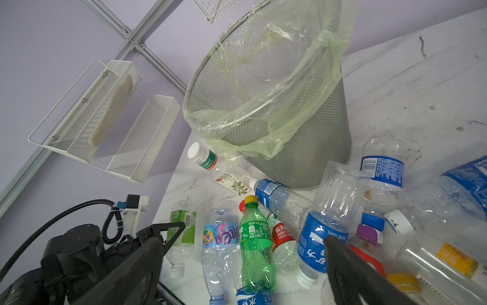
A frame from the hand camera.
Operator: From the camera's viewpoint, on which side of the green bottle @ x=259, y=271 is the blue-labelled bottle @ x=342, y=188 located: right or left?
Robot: right
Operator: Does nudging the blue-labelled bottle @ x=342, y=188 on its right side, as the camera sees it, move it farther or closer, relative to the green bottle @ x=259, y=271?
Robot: closer
